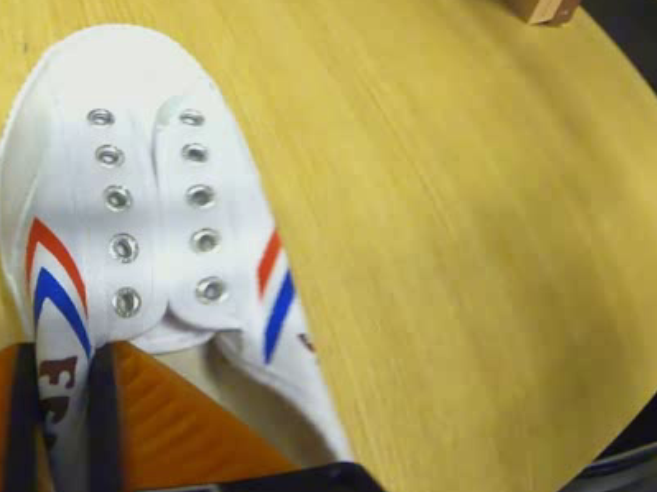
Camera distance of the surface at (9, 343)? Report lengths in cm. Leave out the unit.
15.1
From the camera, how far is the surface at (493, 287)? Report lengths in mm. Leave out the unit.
271
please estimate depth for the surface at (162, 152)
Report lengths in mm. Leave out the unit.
154
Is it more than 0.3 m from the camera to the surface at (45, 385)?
no
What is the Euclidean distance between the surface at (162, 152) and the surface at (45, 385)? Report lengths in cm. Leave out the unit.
8.6
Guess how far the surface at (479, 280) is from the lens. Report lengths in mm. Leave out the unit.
267
